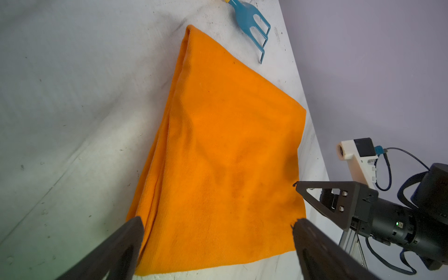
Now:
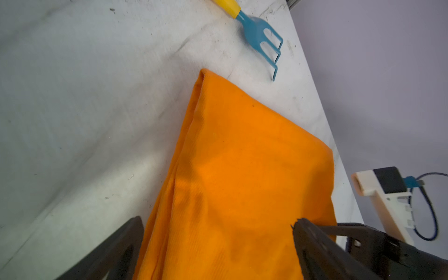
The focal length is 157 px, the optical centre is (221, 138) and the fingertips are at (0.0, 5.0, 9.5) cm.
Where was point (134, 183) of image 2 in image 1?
[142, 140]
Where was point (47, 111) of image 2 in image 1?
[69, 73]
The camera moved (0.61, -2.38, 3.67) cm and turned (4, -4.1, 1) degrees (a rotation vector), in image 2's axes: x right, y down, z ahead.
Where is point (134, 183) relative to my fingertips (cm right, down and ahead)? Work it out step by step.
Same point in image 1: (142, 140)
Lens distortion: small, but non-square pixels can throw off triangulation
Depth by eye ≈ 15.1 cm
Right of the camera ≈ -8.4 cm
Down from the camera ≈ 4.1 cm
Offset = (right, down, depth) − fingertips = (-8.4, 4.1, 15.1) − (0.0, 5.0, 9.5) = (-8.4, -0.9, 5.6) cm
If I closed now, would that point be between the fingertips? no
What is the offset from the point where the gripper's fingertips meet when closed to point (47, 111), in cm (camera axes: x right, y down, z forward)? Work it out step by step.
Same point in image 1: (69, 73)
Lens distortion: small
With the camera's turn undone = (69, 73) rotated by (-4, 4.1, -1) degrees = (92, 91)
Parallax in x = 92 − 47 = 45 px
Pixels from centre = 92 − 221 = -129 px
Depth = (focal length × move right − pixels from centre × move ahead) / parallax = (157 × 0.61 − (-129) × 3.67) / 45 = (95.77 − (-473.43)) / 45 = 569.2 / 45 = 12.6 cm
Right of the camera ≈ -14.1 cm
Down from the camera ≈ -2.0 cm
Offset = (right, down, depth) − fingertips = (-14.1, -2.0, 12.6) − (0.0, 5.0, 9.5) = (-14.1, -7.0, 3.1) cm
If I closed now, would that point be between the fingertips? no
